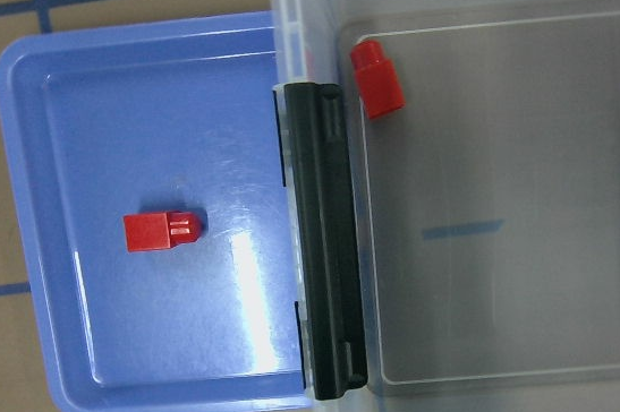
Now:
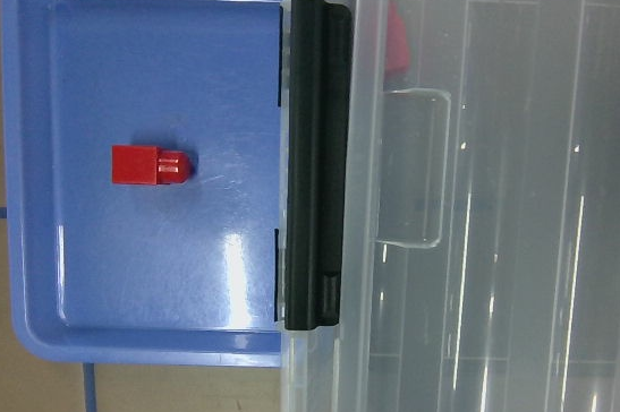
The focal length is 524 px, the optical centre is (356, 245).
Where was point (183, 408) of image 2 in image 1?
out of view
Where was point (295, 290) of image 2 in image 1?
[320, 360]
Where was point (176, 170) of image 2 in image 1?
[187, 231]
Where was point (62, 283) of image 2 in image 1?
[92, 348]
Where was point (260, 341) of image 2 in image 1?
[288, 382]
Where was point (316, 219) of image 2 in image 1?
[333, 291]
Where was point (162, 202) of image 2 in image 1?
[177, 260]
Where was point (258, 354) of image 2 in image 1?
[288, 397]
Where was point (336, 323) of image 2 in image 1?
[362, 384]
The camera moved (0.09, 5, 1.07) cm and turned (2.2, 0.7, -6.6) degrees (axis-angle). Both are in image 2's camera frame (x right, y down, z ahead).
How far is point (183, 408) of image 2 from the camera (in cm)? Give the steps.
Match in image 1: out of view, so can't triangulate
Estimated depth ≈ 47.2 cm
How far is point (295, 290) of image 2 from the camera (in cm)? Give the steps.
Match in image 1: (320, 360)
Lens distortion: small
With the camera's turn undone = (320, 360) rotated by (-2.2, -0.7, 6.6) degrees = (299, 376)
Shift in y = 376 − 290 = 86 px
Pixels from centre = 376 − 245 = 131 px
Depth = (focal length × move down − pixels from centre × move ahead) / shift = (524 × 5 − 131 × 1.07) / 86 = (2620 − 140.17) / 86 = 2479.83 / 86 = 28.8 cm
